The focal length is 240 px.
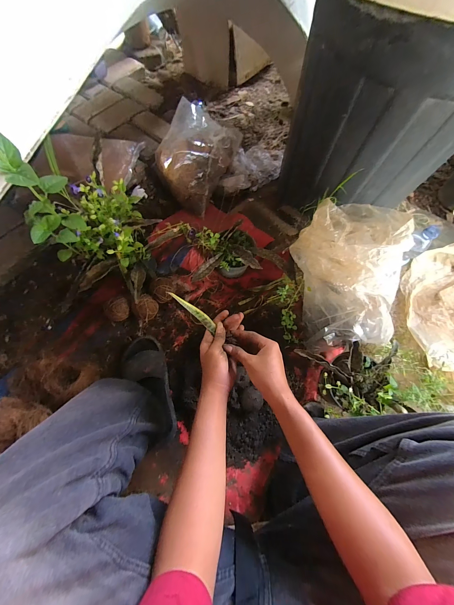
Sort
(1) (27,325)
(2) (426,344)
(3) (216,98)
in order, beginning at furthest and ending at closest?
1. (3) (216,98)
2. (1) (27,325)
3. (2) (426,344)

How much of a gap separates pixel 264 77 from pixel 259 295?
1.197 metres

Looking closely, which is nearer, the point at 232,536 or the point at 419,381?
the point at 232,536

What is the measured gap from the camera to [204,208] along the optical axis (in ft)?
2.784

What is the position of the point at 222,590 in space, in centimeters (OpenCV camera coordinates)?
(-0.6, 37.2, 30.9)

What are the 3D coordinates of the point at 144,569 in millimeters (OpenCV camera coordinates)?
(-93, 303, 271)

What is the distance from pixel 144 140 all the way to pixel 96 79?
0.456m

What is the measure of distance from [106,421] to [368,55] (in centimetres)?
74.6

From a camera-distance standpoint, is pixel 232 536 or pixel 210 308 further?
pixel 210 308

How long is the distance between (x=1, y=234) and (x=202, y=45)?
1.152m

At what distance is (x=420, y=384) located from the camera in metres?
0.480

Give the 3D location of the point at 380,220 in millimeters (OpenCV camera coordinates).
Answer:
(366, -195, 570)

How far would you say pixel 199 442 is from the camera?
0.350m

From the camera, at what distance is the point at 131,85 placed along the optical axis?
3.426ft

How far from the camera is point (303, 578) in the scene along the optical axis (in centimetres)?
31.4

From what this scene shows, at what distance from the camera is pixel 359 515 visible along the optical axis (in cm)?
27.1

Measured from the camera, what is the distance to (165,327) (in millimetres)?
703

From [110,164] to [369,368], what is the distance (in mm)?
967

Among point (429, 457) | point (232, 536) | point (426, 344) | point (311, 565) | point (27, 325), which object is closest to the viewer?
point (429, 457)

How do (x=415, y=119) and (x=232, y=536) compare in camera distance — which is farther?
(x=415, y=119)

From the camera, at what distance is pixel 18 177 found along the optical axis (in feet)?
1.318

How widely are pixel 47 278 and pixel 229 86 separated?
1.144m

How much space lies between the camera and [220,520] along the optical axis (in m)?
0.311
